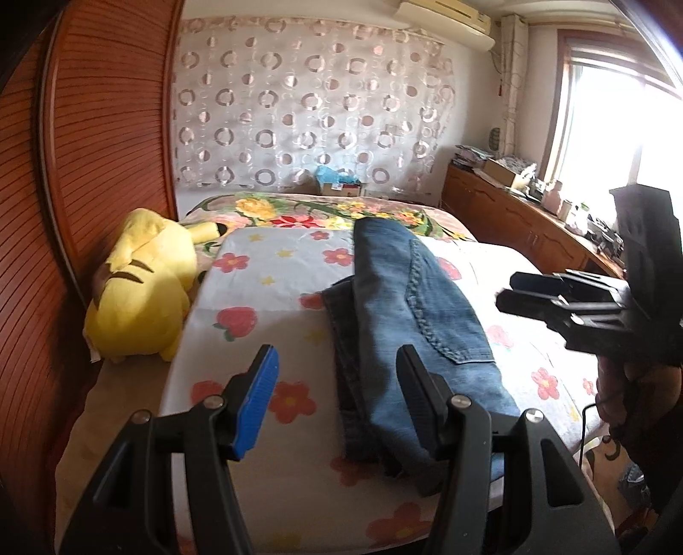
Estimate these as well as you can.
Looking at the bed at (256, 325) and the spot at (328, 165), the camera sits closer to the bed at (256, 325).
The distance from the camera to the spot at (313, 266) is 38.6 cm.
Between the spot at (190, 132) and the spot at (444, 159), the lens is nearest to the spot at (190, 132).
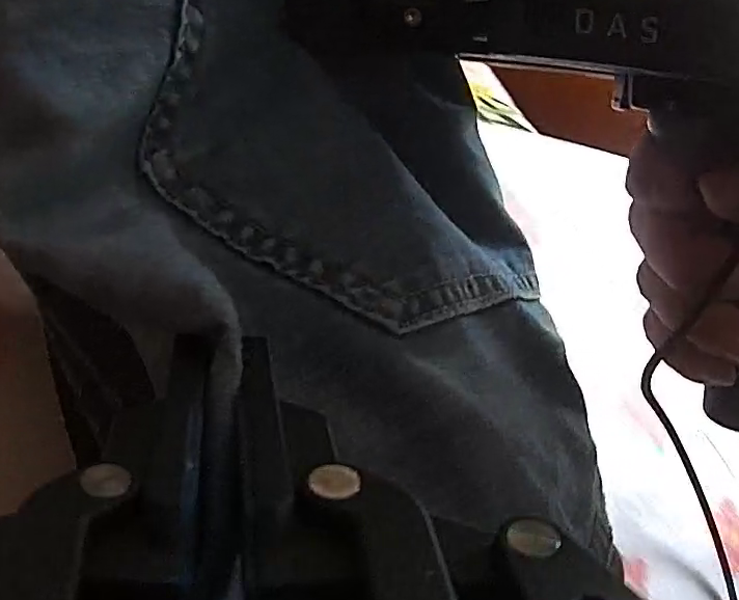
Looking at the spot at (513, 161) and the spot at (636, 439), the camera sits closer to the spot at (636, 439).
The distance from the camera to the spot at (345, 494) is 8.1 cm.
Between the spot at (145, 426) and the spot at (623, 338), the lens is nearest to the spot at (145, 426).
